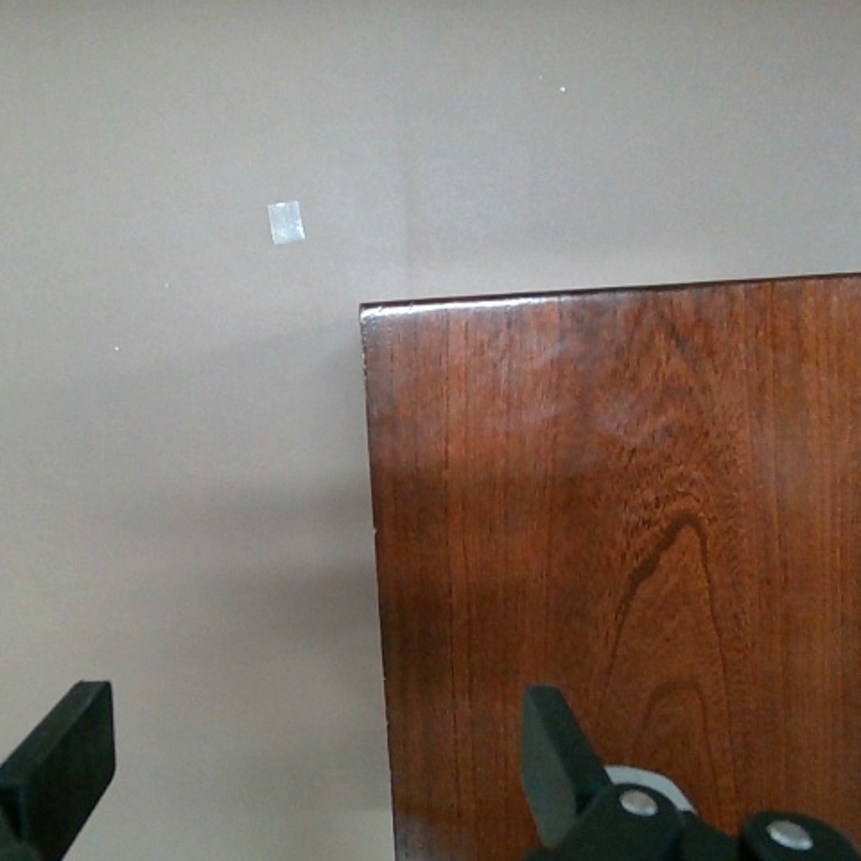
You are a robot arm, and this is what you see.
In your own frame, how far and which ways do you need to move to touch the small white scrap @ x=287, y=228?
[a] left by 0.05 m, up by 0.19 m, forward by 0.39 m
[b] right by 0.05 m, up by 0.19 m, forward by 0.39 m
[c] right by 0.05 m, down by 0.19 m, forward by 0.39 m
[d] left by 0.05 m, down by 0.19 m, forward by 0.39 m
[a]
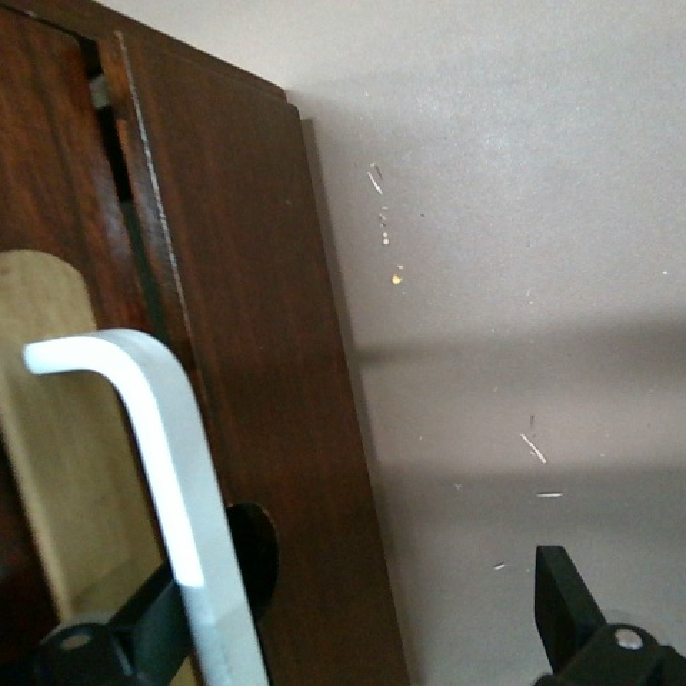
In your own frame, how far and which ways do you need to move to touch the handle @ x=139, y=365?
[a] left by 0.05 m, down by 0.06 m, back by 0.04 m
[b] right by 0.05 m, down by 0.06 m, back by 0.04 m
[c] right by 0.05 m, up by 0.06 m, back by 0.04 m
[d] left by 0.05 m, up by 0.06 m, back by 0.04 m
[d]
